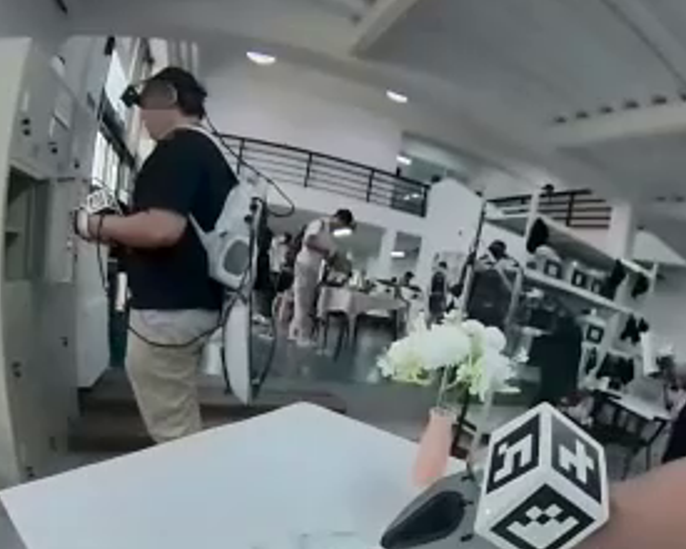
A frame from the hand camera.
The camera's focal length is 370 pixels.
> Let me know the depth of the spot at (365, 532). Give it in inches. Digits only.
16.2
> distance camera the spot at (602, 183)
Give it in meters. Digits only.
3.788
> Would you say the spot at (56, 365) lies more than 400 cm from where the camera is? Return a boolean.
false
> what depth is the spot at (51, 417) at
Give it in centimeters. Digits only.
142.6
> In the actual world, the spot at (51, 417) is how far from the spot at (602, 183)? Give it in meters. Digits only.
5.042
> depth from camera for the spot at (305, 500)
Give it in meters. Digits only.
0.471
